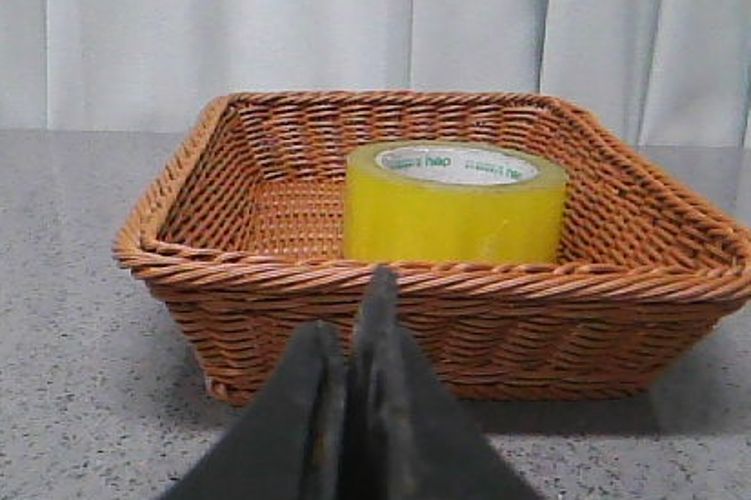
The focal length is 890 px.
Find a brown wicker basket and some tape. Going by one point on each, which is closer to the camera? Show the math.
Brown wicker basket: pixel (320, 270), depth: about 30.0 cm
Tape: pixel (453, 202), depth: about 39.9 cm
Comparison: 30.0 < 39.9
Closer: brown wicker basket
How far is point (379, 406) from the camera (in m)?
0.095
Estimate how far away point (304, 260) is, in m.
0.305
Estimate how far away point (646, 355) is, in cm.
33.6
